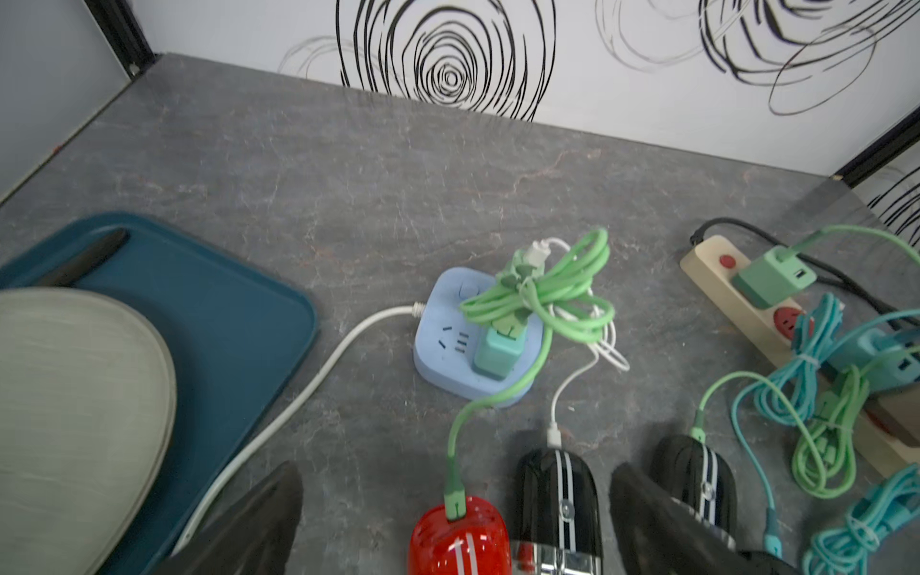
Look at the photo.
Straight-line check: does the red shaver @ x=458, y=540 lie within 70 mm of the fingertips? No
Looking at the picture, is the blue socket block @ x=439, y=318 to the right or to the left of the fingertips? left
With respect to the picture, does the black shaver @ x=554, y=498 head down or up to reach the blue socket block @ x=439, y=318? up
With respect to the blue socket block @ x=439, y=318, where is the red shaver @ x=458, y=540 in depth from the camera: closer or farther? closer
